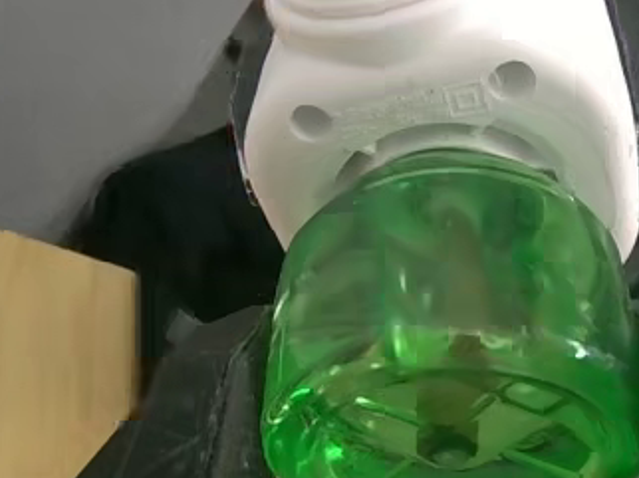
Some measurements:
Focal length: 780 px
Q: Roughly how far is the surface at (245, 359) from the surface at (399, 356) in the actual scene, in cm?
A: 1.7
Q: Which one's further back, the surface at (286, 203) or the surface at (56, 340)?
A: surface at (56, 340)
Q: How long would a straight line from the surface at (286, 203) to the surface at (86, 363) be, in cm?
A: 37.6
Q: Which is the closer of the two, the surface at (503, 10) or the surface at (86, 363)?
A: surface at (503, 10)
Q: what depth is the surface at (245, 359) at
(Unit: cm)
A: 8.2
